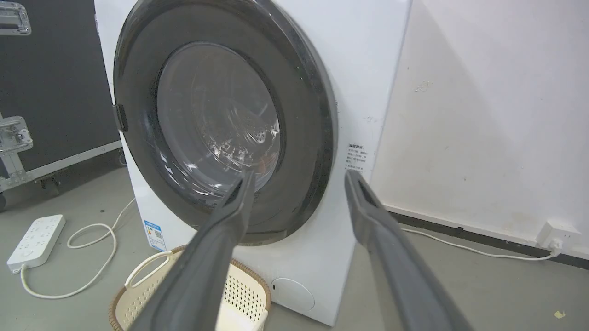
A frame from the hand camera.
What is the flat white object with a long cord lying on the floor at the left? A power strip
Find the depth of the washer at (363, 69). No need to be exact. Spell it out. thirty-one centimetres
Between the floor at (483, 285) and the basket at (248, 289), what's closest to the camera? the basket
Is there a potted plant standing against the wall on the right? No, there is no potted plant against the wall.
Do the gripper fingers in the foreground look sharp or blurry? The gripper fingers look blurry.
